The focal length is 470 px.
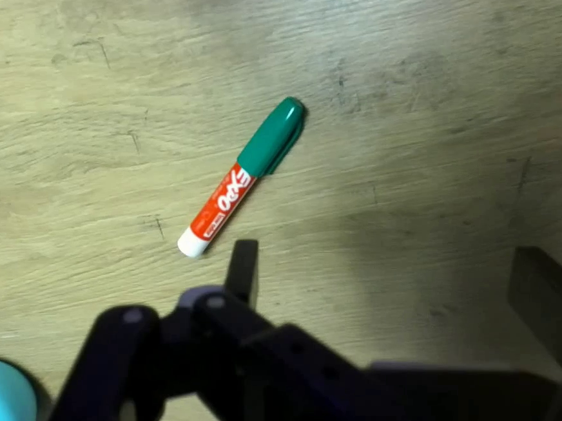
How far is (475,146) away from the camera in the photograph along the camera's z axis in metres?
0.28

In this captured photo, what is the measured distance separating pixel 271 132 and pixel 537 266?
175 millimetres

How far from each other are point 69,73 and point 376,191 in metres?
0.21

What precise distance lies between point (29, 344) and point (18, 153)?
173mm

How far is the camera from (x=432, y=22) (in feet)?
0.85

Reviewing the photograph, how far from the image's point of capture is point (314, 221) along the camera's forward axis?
1.037 ft

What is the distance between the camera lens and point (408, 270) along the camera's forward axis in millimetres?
315

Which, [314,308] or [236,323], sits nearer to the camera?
[236,323]

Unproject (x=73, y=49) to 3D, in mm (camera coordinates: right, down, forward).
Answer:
(-134, -104, 308)

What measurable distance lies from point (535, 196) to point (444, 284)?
0.260ft

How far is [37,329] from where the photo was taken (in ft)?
1.32

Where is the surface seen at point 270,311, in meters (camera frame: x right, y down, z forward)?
(-0.008, 0.075, 0.349)

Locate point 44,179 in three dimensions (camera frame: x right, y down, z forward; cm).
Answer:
(-17.3, -2.2, 34.8)

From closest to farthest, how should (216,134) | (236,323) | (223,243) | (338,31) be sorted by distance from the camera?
1. (236,323)
2. (338,31)
3. (216,134)
4. (223,243)

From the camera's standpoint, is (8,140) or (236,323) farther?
(8,140)

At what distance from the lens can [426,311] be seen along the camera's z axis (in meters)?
0.32

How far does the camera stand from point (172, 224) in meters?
0.34

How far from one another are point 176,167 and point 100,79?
74mm

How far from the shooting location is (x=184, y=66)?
0.30m

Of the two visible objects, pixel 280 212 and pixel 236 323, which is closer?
pixel 236 323

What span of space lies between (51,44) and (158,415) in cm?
27.5

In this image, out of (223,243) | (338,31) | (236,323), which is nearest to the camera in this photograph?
(236,323)

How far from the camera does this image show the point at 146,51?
298 millimetres
